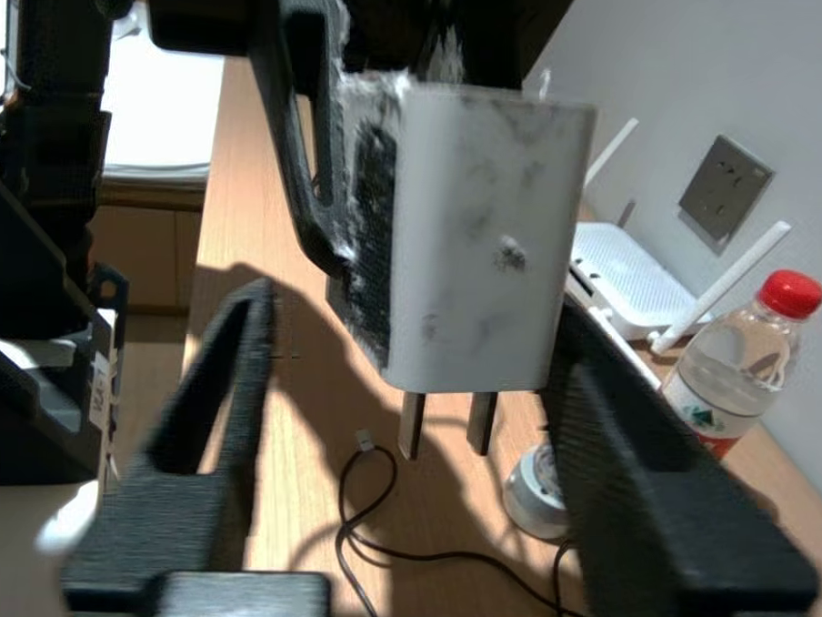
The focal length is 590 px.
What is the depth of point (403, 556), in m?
0.40
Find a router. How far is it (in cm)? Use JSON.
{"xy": [622, 280], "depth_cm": 69.2}
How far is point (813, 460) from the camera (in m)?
0.57
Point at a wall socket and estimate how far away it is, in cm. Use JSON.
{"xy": [724, 187], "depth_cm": 68.4}
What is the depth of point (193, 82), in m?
1.51
